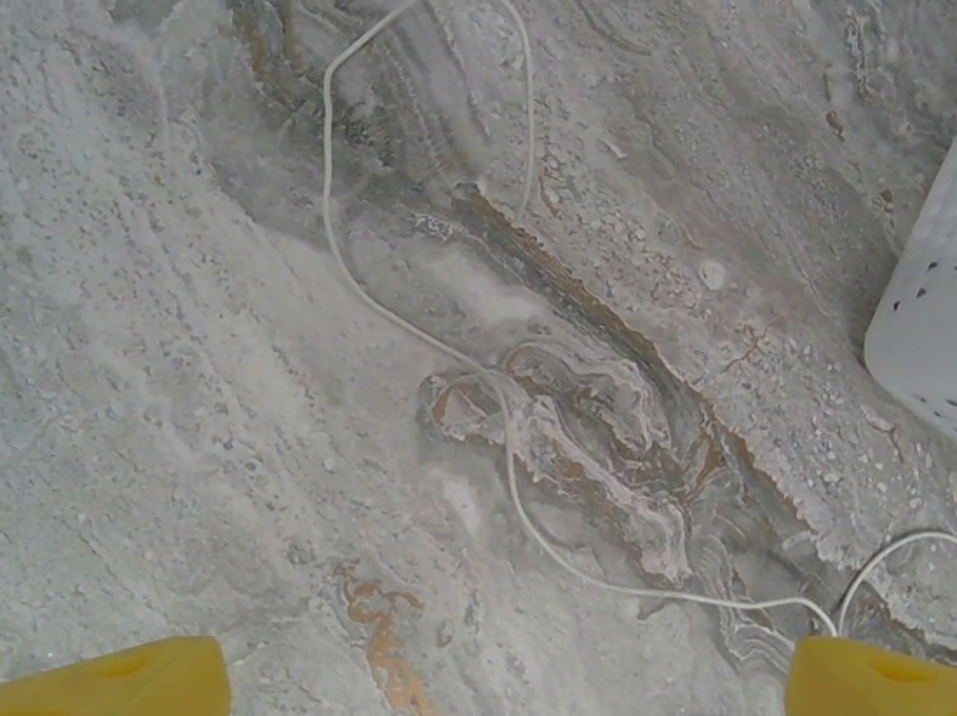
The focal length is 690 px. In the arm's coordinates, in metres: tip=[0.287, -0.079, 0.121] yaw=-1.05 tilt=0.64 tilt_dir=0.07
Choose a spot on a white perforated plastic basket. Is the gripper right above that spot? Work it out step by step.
White perforated plastic basket: pixel (954, 344)
Where the gripper would land: (390, 585)
Gap right in the picture ≈ 0.149 m
Gap up in the picture ≈ 0.068 m
Picture right, in the arm's axes = (cos(yaw), sin(yaw)) = (cos(-1.05), sin(-1.05)) = (0.498, -0.867)
Picture up, in the arm's axes = (-sin(yaw), cos(yaw)) = (0.867, 0.498)
Move = gap right × picture right + gap up × picture up = 0.149 × (0.498, -0.867) + 0.068 × (0.867, 0.498) = (0.133, -0.095) m
Target = tip + move = (0.287, -0.079) + (0.133, -0.095) = (0.420, -0.174) m
Distance to move = √(0.133² + (-0.095)²) = 0.163 m
Lined up (within 0.02 m)? 0.163 ≥ 0.02, so no
